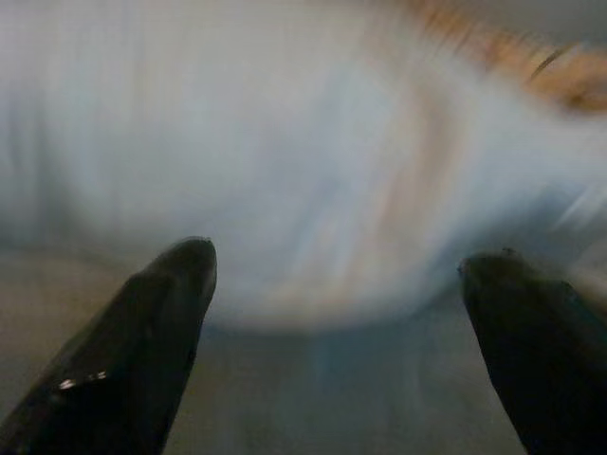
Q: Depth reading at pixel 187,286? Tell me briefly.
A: Roughly 8.1 centimeters.
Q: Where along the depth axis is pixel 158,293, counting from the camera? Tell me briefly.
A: It's about 7.1 centimeters away.
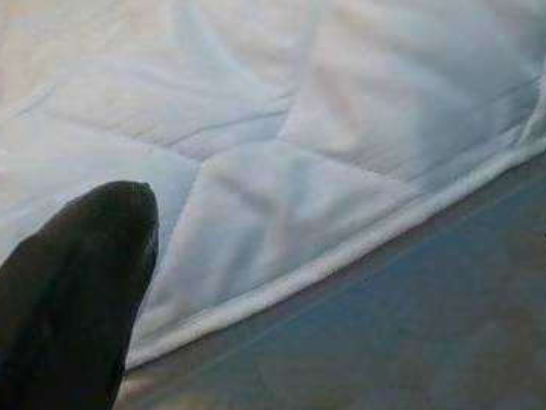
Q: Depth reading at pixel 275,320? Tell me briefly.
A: Roughly 27.6 centimeters.
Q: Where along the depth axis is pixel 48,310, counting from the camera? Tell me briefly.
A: It's about 6.8 centimeters away.
